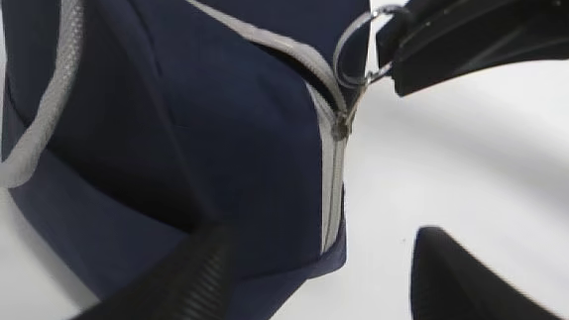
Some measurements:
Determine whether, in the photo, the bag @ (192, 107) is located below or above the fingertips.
In the photo, the bag @ (192, 107) is above the fingertips.
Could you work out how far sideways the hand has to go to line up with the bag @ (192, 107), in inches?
1.8 in to the left to line up with the bag @ (192, 107).
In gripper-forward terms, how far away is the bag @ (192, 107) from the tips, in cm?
The bag @ (192, 107) is 6.3 cm ahead.
